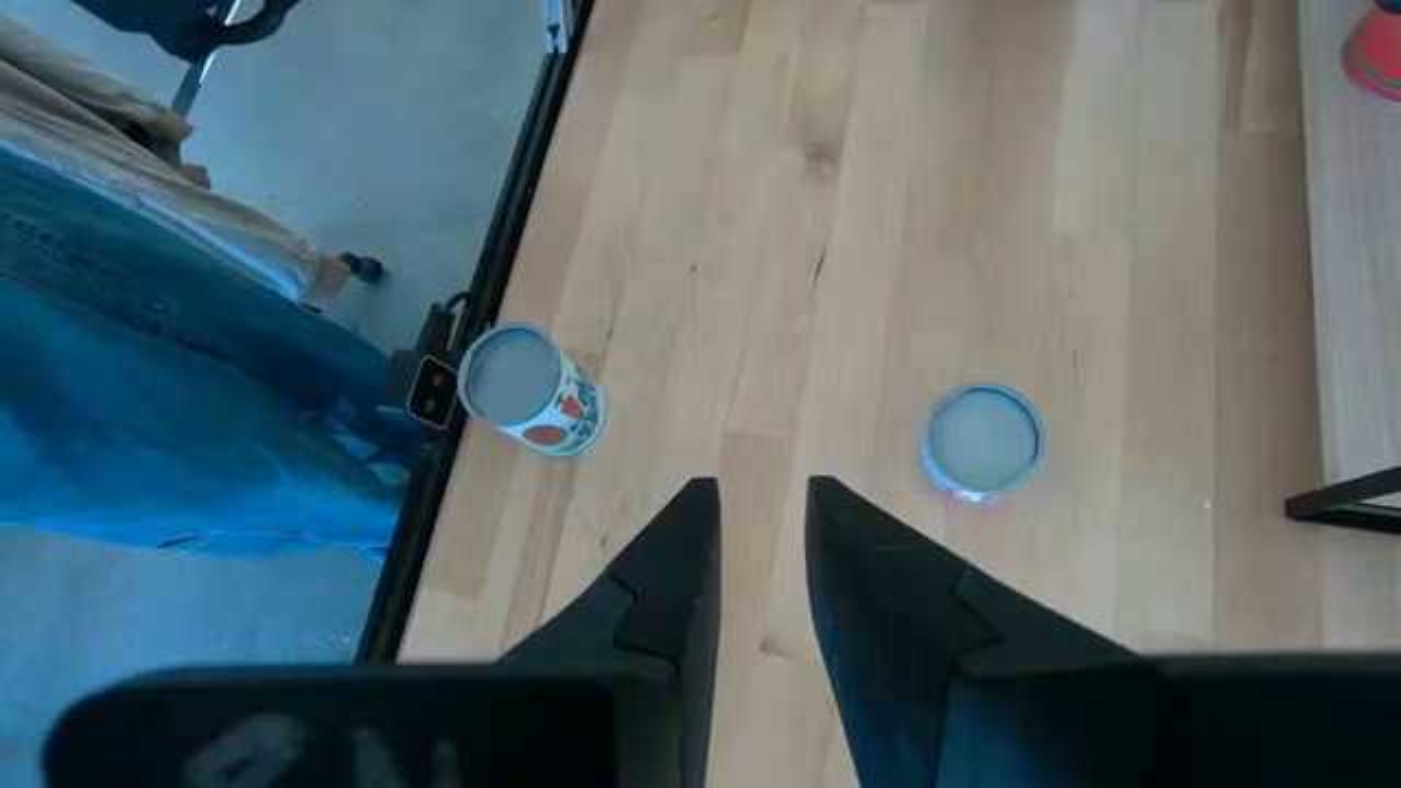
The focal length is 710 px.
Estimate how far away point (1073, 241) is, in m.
0.454
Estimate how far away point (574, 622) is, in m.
0.062
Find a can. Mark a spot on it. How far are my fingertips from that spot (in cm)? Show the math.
Where the fingertips would meet: at (767, 509), depth ≈ 10.9 cm
Can: at (528, 390), depth ≈ 42.4 cm
Ahead = object depth - fingertip depth = 42.4 - 10.9 = 31.5 cm
Right of the fingertips ≈ -11.3 cm
Down from the fingertips ≈ -1.7 cm
Total distance = sqrt(ahead^2 + right^2 + down^2) = sqrt(31.5^2 + (-11.3)^2 + (-1.7)^2) = 33.5 cm
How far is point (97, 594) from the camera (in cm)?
150.3
